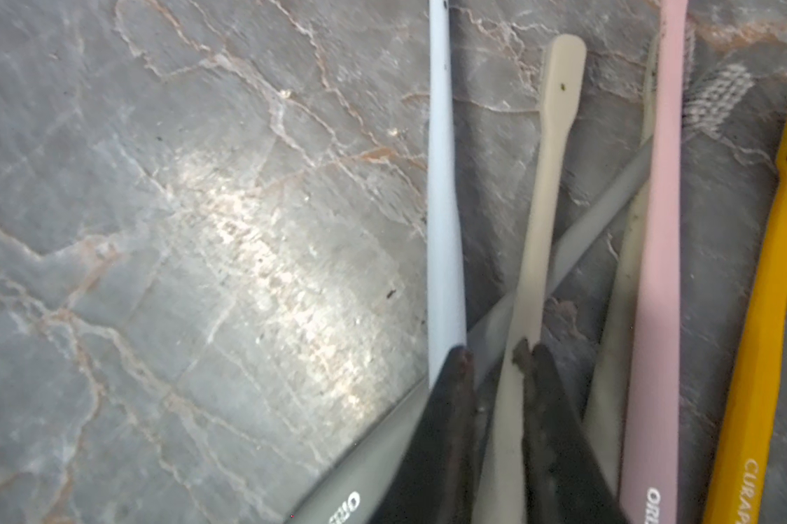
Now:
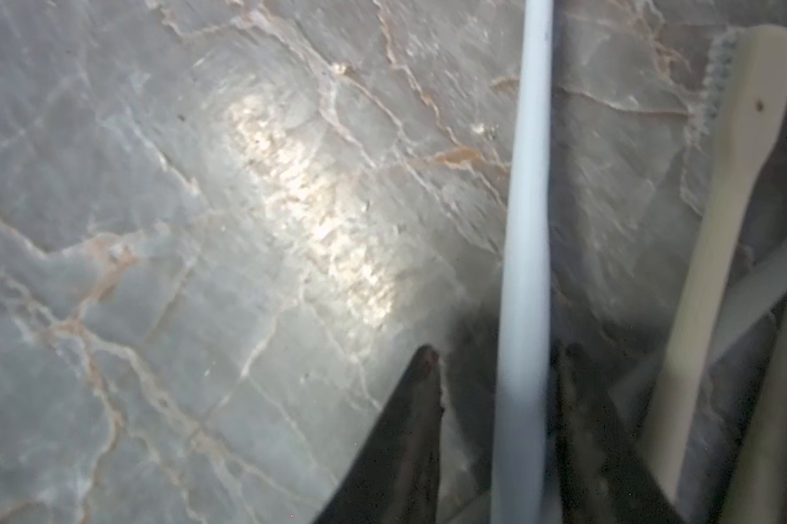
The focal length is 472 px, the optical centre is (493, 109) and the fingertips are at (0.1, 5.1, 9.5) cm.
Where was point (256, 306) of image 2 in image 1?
[220, 283]
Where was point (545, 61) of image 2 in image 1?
[447, 82]
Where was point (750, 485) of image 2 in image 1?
[603, 378]
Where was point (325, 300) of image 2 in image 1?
[276, 273]
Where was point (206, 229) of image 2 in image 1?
[178, 225]
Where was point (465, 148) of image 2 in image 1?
[383, 147]
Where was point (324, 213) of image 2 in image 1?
[275, 204]
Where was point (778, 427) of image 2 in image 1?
[618, 332]
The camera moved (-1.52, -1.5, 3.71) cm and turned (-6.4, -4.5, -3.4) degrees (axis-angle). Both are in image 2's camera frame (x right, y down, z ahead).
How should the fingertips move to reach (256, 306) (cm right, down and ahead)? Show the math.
In image 1: (220, 283)
Lens distortion: small
Corrected for the turn = (220, 283) rotated by (6.4, 4.5, 3.4) degrees = (267, 206)
Shift in y = 206 - 306 = -100 px
Pixels from centre = 206 - 109 = 97 px
Depth = (focal length * move down - pixels from centre * move ahead) / shift = (472 * (-1.5) - 97 * 3.71) / (-100) = (-708 - 359.87) / (-100) = -1067.87 / (-100) = 10.7 cm
Right of the camera ≈ -5.4 cm
Down from the camera ≈ 4.2 cm
Offset = (right, down, depth) - fingertips = (-5.4, 4.2, 10.7) - (0.1, 5.1, 9.5) = (-5.5, -0.9, 1.2) cm
Between the fingers? no
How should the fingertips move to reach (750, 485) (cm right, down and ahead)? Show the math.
In image 1: (603, 378)
Lens distortion: small
Corrected for the turn = (603, 378) rotated by (6.4, 4.5, 3.4) degrees = (621, 323)
Shift in y = 323 - 485 = -162 px
Pixels from centre = 323 - 109 = 214 px
Depth = (focal length * move down - pixels from centre * move ahead) / shift = (472 * (-1.5) - 214 * 3.71) / (-162) = (-708 - 793.94) / (-162) = -1501.94 / (-162) = 9.3 cm
Right of the camera ≈ 5.1 cm
Down from the camera ≈ 6.9 cm
Offset = (right, down, depth) - fingertips = (5.1, 6.9, 9.3) - (0.1, 5.1, 9.5) = (5.0, 1.8, -0.2) cm
Between the fingers? no
